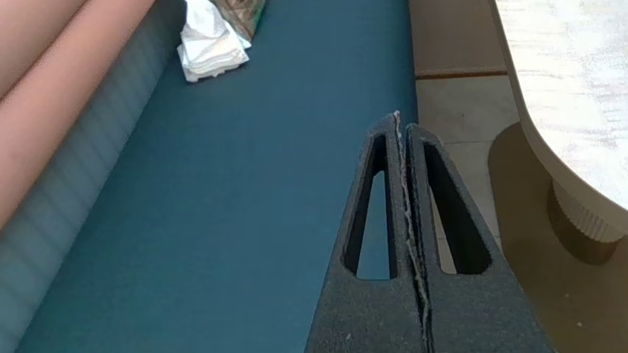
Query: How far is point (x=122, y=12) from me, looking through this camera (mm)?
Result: about 847 mm
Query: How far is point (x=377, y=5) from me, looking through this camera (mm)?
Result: about 1137 mm
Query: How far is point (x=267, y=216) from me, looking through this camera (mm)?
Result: about 757 mm
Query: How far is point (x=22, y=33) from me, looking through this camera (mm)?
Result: about 655 mm
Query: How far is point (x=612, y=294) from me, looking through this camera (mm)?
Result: about 1002 mm
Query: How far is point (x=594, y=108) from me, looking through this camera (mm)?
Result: about 355 mm
